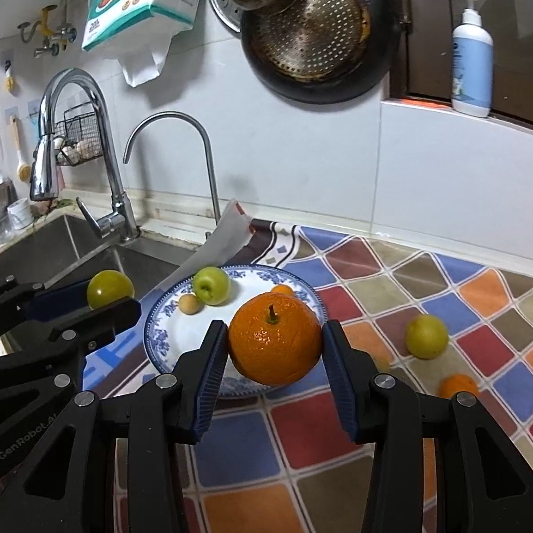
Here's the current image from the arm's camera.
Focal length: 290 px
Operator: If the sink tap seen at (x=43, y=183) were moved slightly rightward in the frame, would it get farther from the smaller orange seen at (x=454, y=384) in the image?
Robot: No.
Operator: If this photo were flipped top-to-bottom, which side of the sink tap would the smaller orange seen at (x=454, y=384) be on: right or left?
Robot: Right.
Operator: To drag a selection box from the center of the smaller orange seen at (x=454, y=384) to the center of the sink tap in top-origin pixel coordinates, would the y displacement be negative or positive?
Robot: Negative.
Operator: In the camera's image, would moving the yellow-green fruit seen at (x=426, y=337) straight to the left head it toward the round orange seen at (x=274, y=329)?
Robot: Yes.
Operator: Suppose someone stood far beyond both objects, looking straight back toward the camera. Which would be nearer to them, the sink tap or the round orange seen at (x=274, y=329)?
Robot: The sink tap.
